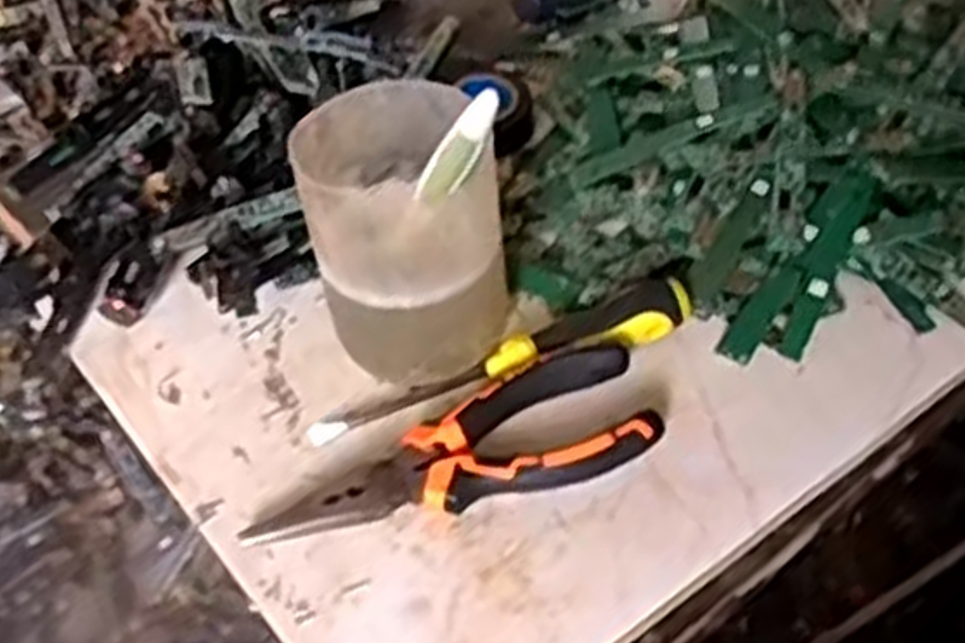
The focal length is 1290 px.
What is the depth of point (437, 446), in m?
0.481
